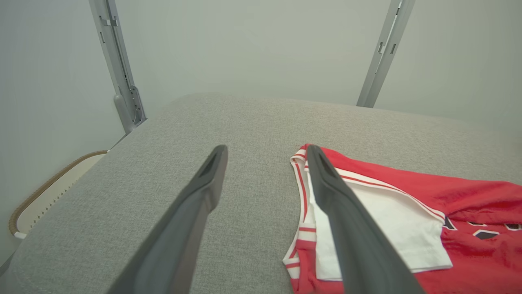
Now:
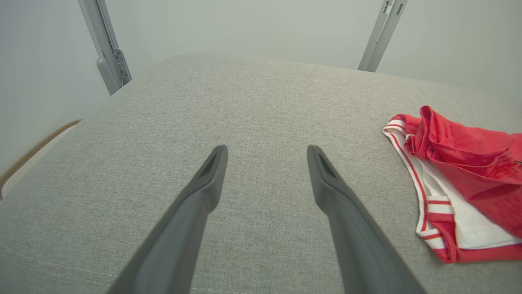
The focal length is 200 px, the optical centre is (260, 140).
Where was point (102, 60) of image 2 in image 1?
[119, 96]
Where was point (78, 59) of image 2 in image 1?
[97, 96]
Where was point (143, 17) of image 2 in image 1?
[158, 58]
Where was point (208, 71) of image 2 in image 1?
[217, 111]
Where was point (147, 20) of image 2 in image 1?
[162, 60]
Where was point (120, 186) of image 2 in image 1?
[138, 225]
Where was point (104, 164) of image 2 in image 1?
[123, 203]
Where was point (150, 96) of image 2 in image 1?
[165, 136]
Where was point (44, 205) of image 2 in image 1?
[67, 242]
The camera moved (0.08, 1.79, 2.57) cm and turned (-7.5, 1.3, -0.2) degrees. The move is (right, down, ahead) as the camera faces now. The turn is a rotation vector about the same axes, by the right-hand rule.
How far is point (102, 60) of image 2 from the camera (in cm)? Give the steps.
In image 1: (119, 96)
Lens distortion: small
Corrected for the turn = (119, 96) rotated by (7.5, -1.3, 0.2) degrees = (107, 66)
Parallax in y = 66 - 60 = 6 px, too small to triangulate
Depth ≈ 68.0 cm
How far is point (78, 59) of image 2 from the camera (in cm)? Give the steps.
In image 1: (97, 96)
Lens distortion: too large to triangulate
Depth ≈ 58.3 cm
